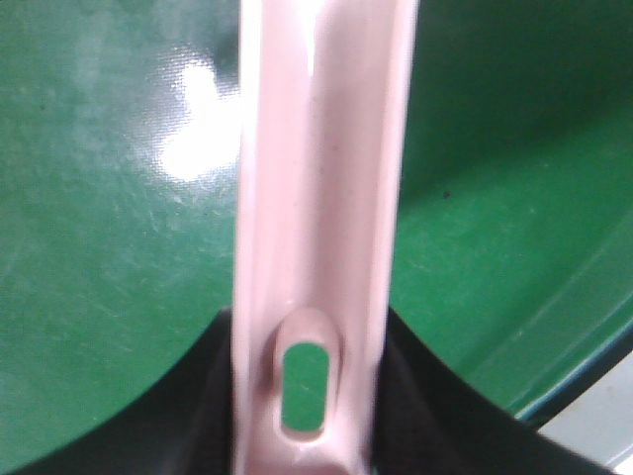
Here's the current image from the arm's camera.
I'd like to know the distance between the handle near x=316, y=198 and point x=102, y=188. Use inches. 4.0 inches
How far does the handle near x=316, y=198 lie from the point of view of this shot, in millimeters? 117 millimeters
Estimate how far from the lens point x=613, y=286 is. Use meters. 0.186 meters
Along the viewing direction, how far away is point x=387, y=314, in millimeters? 105 millimeters
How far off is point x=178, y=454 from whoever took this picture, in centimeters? 6.2 centimeters
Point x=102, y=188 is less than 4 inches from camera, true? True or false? false
